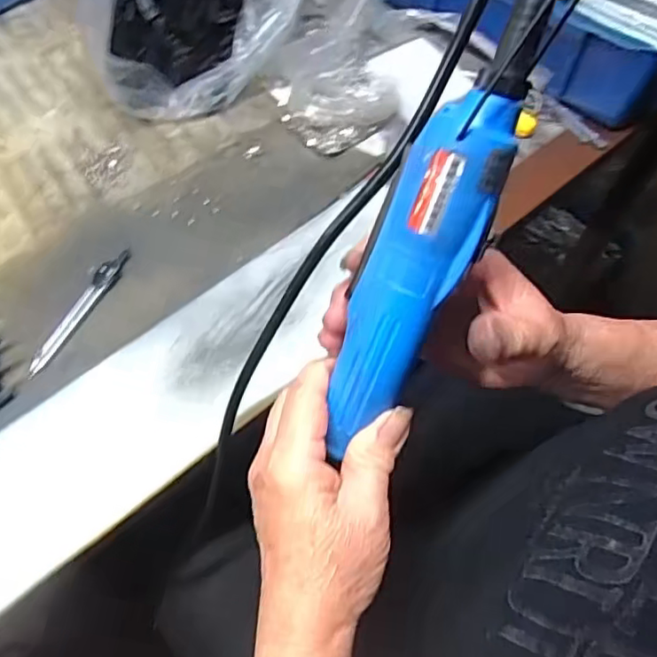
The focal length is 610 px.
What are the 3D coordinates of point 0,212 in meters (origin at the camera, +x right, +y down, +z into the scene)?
(-0.263, -0.093, 0.459)

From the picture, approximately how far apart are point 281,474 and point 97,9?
0.378 metres

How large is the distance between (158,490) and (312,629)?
5.99 inches

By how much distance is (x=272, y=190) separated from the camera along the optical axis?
48.6 cm

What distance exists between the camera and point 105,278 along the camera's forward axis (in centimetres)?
42.3

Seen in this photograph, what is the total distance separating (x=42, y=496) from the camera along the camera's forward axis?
13.25 inches

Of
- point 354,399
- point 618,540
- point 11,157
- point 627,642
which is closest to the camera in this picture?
point 627,642

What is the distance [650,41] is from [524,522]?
1.283ft

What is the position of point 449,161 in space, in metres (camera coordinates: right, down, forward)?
(0.042, -0.060, 0.226)

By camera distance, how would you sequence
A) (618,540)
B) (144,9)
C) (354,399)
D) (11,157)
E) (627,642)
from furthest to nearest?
(144,9), (11,157), (354,399), (618,540), (627,642)

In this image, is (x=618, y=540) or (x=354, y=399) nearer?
(x=618, y=540)

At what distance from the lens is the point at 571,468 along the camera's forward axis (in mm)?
296

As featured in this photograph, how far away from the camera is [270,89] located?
0.553 meters

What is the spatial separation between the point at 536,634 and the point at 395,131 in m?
0.408

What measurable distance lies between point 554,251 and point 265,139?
0.825 m

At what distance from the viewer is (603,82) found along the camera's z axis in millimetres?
510

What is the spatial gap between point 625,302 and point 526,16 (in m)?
1.126

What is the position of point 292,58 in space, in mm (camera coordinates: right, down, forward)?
(-35, -233, 530)

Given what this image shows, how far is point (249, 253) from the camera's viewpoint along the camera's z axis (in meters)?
0.449

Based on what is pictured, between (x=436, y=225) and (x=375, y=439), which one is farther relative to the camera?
(x=375, y=439)

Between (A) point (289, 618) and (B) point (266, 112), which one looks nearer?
(A) point (289, 618)

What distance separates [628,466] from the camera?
0.865 ft

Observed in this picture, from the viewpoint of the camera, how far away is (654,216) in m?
1.258
